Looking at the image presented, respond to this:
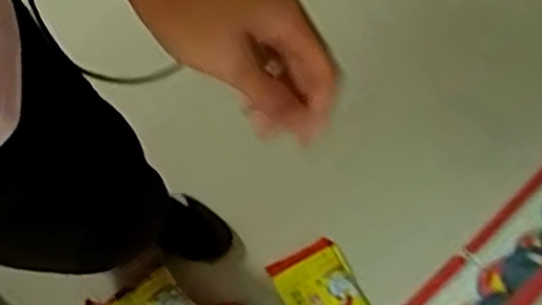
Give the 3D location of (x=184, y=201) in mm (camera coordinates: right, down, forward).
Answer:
(-162, 90, 1407)

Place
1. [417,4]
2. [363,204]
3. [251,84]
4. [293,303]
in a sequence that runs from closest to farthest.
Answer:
[251,84]
[293,303]
[363,204]
[417,4]

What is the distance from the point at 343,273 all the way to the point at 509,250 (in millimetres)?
305

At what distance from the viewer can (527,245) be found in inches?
49.46

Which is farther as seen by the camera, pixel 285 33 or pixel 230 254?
pixel 230 254

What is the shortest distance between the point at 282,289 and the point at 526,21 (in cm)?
120.7

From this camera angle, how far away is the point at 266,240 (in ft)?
7.134

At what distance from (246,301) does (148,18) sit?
102.3 centimetres

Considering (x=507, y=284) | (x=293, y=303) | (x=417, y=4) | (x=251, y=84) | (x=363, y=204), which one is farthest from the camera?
(x=417, y=4)

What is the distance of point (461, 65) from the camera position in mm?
2294

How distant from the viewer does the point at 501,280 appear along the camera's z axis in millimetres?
1220

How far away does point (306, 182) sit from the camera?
7.414 ft

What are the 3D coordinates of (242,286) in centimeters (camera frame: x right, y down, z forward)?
(-5.5, 25.2, 141.8)

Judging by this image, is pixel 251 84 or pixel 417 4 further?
pixel 417 4

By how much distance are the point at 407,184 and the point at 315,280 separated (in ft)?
2.751

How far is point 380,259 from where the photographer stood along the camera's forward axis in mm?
2093

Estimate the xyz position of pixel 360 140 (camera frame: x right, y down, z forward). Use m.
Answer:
(0.259, -0.032, 2.287)

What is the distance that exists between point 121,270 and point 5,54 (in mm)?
895

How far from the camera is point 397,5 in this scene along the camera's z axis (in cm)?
249.2

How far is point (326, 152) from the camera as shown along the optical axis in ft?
7.458

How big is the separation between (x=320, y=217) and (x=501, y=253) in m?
0.941

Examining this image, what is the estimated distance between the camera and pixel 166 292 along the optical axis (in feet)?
4.203

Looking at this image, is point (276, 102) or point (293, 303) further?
point (293, 303)
